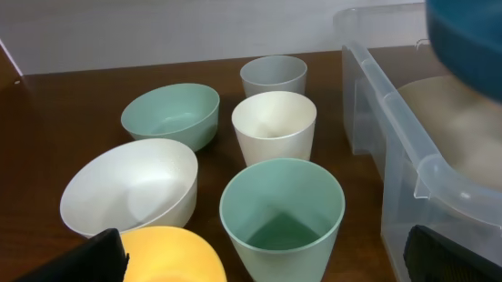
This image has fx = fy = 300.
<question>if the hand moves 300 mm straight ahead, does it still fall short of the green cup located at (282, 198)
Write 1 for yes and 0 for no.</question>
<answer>0</answer>
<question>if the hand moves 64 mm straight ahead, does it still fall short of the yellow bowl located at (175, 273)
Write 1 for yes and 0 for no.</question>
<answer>1</answer>
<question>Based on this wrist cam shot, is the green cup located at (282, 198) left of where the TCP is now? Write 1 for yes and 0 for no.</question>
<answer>0</answer>
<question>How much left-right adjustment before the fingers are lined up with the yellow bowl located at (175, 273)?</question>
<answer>0.074 m left</answer>
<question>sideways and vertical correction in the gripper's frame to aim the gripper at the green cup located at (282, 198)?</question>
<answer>0.011 m right and 0.072 m down</answer>
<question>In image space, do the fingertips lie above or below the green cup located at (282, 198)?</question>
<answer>below</answer>
